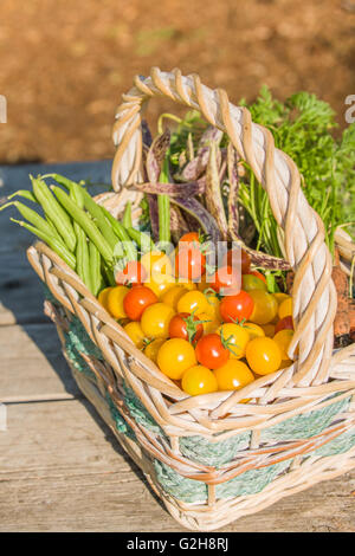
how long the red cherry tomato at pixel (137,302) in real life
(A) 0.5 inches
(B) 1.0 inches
B
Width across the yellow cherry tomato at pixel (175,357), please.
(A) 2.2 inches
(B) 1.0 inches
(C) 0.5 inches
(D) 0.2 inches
B
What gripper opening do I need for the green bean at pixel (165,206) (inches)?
0.4 inches.
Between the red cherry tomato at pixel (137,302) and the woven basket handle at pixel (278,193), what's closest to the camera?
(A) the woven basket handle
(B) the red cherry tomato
A
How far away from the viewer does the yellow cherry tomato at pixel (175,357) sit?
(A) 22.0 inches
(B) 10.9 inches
A
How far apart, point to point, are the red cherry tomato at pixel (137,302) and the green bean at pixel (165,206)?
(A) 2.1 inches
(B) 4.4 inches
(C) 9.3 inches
B
